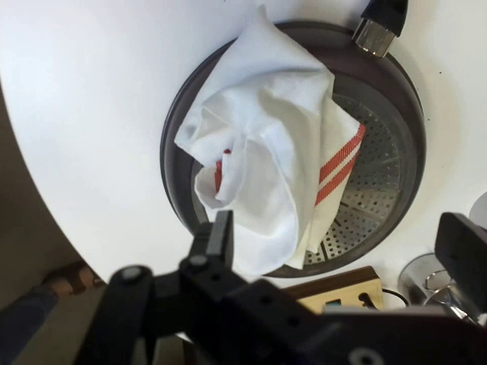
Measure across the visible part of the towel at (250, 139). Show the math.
True size ≈ 16.8 cm
Edge pixels: (193, 102), (341, 198)
Size in the image = sqrt((341 - 193)^2 + (198 - 102)^2) = 176 px
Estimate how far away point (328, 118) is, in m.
0.33
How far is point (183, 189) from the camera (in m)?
0.40
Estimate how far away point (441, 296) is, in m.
0.51
